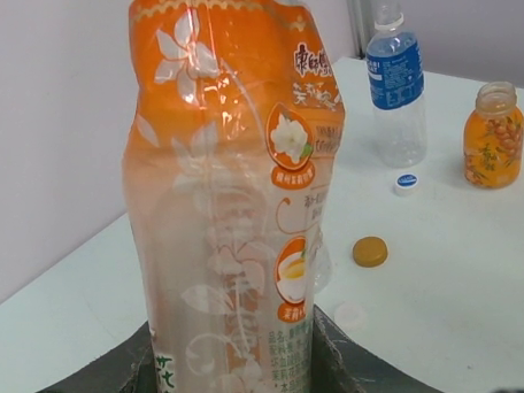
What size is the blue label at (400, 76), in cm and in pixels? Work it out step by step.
True size ≈ 6.1 cm
Edges: (370, 83), (422, 72)
Size in pixels = √((422 − 370)² + (83 − 72)²) = 53 px
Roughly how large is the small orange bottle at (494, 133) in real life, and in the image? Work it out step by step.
True size ≈ 11.9 cm
Edges: (494, 83), (494, 187)
Size in pixels = 187 − 83 = 104 px
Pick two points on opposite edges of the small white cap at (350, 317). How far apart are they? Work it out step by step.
True size ≈ 3.7 cm
Edges: (338, 305), (361, 328)
Size in pixels = √((361 − 338)² + (328 − 305)²) = 33 px
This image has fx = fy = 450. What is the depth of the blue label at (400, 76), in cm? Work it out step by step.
Distance from the camera = focal length × true size / size in pixels = 450 × 6.1 / 53 = 51.8 cm
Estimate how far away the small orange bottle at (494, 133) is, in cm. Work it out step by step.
Distance from the camera = focal length × true size / size in pixels = 450 × 11.9 / 104 = 51.5 cm
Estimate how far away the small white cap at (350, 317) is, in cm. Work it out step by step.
Distance from the camera = focal length × true size / size in pixels = 450 × 3.7 / 33 = 50.5 cm
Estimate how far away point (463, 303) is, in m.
0.45
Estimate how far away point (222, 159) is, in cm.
8.4
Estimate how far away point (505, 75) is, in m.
0.73
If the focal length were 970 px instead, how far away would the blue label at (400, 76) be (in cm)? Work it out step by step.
Distance from the camera = focal length × true size / size in pixels = 970 × 6.1 / 53 = 111.6 cm
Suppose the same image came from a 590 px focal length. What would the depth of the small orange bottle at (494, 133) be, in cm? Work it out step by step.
Distance from the camera = focal length × true size / size in pixels = 590 × 11.9 / 104 = 67.5 cm
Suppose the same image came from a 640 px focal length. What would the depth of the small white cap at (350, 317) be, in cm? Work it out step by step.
Distance from the camera = focal length × true size / size in pixels = 640 × 3.7 / 33 = 71.8 cm
